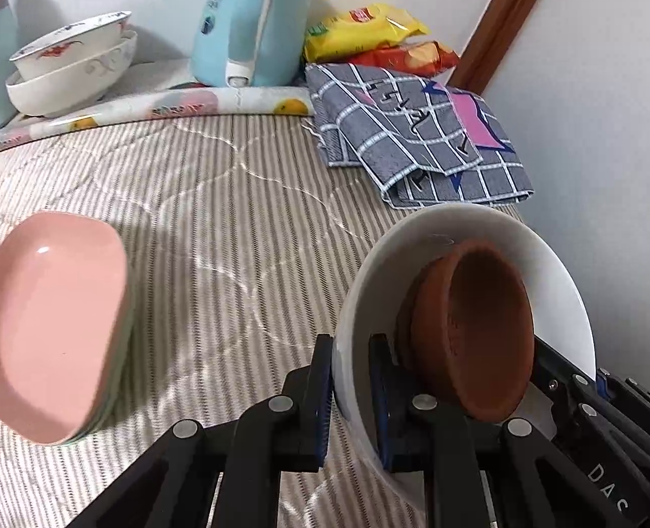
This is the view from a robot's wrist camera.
depth of the white bowl at pixel [547, 266]
I need it in cm.
=> The camera is 12.0cm from the white bowl at pixel [547, 266].
How far would I have to move to get from the striped table at pixel [213, 215] to the spot at [177, 156] in a straight line (cm)?
=> Roughly 8.7cm in a straight line.
Could you check if the spot at [533, 277] is closer to the camera than 20cm?
=> yes
Determine whether the brown clay bowl at pixel [476, 332] is positioned at a distance of less than 8cm from the camera.
=> no
Quick one: the spot at [321, 394] or the striped table at pixel [213, 215], which is farther out from the camera?
=> The farther one is the striped table at pixel [213, 215].
Distance, the blue kettle at pixel [253, 13] to the white bowl at pixel [547, 266] (cm)?
=> Somewhere around 30.2cm.
